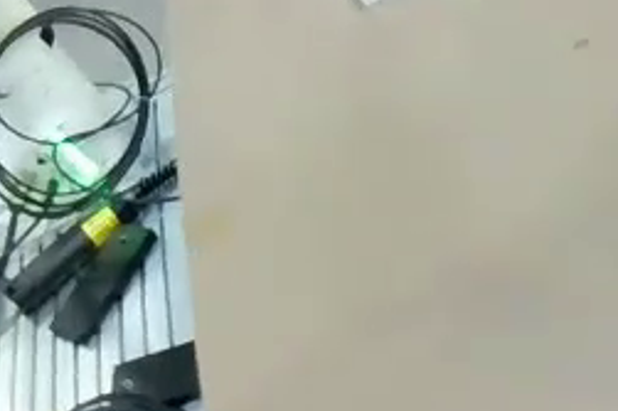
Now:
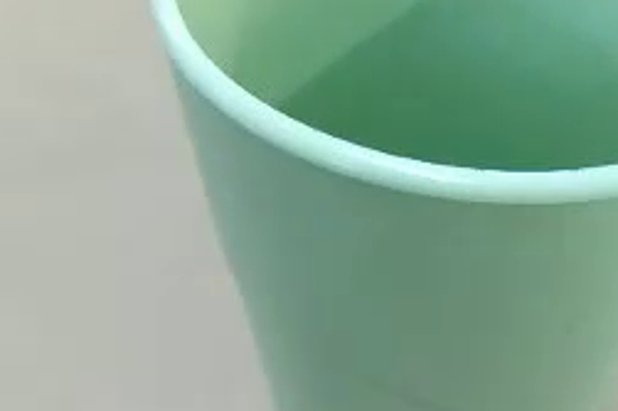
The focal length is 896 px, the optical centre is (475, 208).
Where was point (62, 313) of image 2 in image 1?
[548, 378]
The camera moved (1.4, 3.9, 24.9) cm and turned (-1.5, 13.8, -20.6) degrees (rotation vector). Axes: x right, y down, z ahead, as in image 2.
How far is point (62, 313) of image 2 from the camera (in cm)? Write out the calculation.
Same point in image 1: (548, 378)
Lens distortion: too large to triangulate
Estimated depth ≈ 25.5 cm
